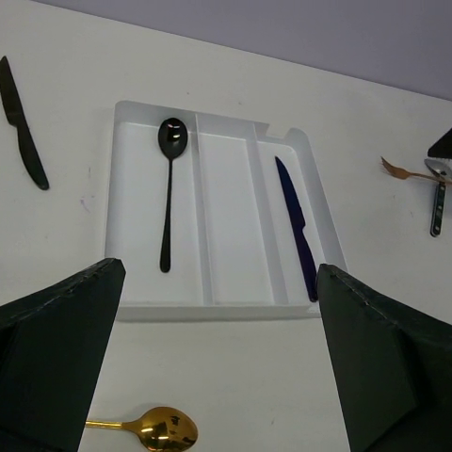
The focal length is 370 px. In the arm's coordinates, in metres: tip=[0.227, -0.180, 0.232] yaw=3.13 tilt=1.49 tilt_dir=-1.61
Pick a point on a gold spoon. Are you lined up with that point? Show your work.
Gold spoon: at (153, 428)
Spot straight below the gripper: (139, 384)
Error right in the image ≈ 0.016 m
Error up in the image ≈ -0.034 m
Image right, in the arm's axes = (cos(yaw), sin(yaw)) = (cos(3.13), sin(3.13)) = (-1.000, 0.012)
Image up, in the arm's axes = (-sin(yaw), cos(yaw)) = (-0.012, -1.000)
Move = error right · image right + error up · image up = 0.016 · (-1.000, 0.012) + (-0.034) · (-0.012, -1.000) = (-0.016, 0.034) m
Target = tip + move = (0.227, -0.180) + (-0.016, 0.034) = (0.211, -0.146) m
Distance to move = √((-0.016)² + 0.034²) = 0.038 m
Lined up (within 0.02 m)? 0.038 ≥ 0.02, so no
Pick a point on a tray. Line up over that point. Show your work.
Tray: at (214, 311)
Spot straight below the gripper: (139, 384)
Error right in the image ≈ 0.062 m
Error up in the image ≈ 0.072 m
Image right, in the arm's axes = (cos(yaw), sin(yaw)) = (cos(3.13), sin(3.13)) = (-1.000, 0.012)
Image up, in the arm's axes = (-sin(yaw), cos(yaw)) = (-0.012, -1.000)
Move = error right · image right + error up · image up = 0.062 · (-1.000, 0.012) + 0.072 · (-0.012, -1.000) = (-0.063, -0.071) m
Target = tip + move = (0.227, -0.180) + (-0.063, -0.071) = (0.164, -0.251) m
Distance to move = √((-0.063)² + (-0.071)²) = 0.095 m
Lined up before moving (within 0.02 m)? 0.095 ≥ 0.02, so no
